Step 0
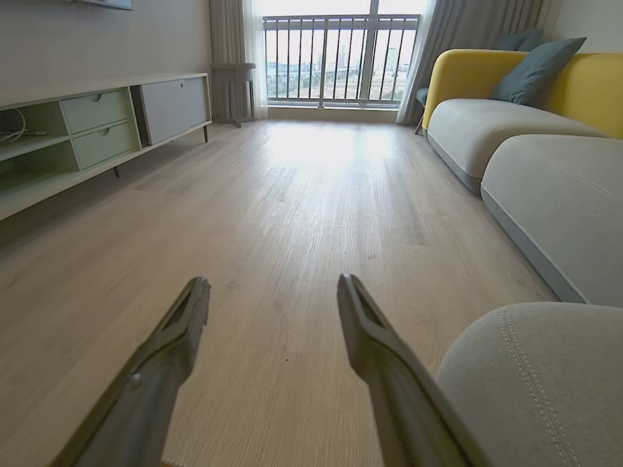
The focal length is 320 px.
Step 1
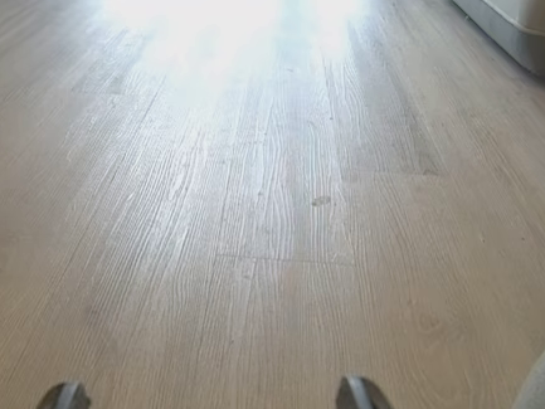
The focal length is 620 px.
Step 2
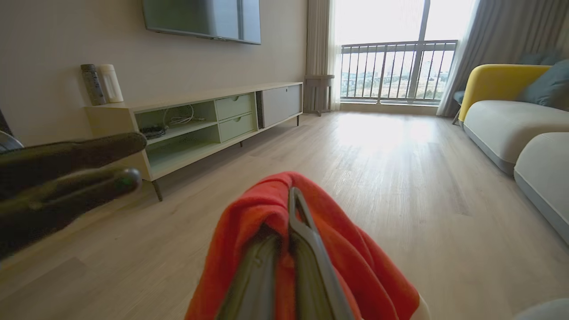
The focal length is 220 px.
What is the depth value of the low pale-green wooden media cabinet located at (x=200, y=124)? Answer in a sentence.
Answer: Its depth is about 4.6 ft.
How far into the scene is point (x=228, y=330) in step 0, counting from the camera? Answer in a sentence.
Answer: It's 2.6 ft away.
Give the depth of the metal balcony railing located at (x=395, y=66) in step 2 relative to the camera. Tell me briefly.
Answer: Somewhere near 10.3 ft.
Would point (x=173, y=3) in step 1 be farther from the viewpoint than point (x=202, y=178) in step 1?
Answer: Yes.
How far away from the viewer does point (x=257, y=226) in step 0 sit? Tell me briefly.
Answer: 4.3 ft, roughly.
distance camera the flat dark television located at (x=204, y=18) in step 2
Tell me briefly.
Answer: Estimated at 5.3 ft.
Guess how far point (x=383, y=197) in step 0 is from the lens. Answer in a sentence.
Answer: That's 5.3 ft.
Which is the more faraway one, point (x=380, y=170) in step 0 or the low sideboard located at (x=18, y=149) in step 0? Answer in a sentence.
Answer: I'd go with point (x=380, y=170) in step 0.
